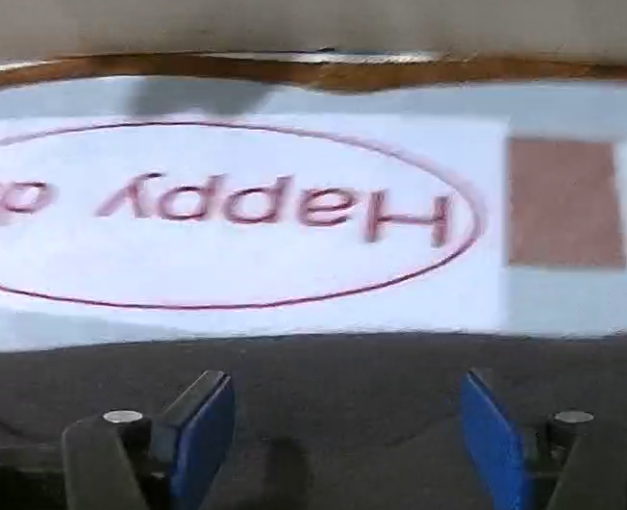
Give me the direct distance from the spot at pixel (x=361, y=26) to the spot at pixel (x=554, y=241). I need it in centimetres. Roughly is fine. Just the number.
14
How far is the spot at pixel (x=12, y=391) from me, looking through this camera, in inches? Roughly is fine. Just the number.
8
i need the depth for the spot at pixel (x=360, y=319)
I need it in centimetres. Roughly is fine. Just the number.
24
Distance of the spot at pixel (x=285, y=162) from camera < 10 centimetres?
Nope
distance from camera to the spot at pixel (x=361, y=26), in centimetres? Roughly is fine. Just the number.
32
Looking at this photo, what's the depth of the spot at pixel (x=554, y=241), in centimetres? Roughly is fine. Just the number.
25
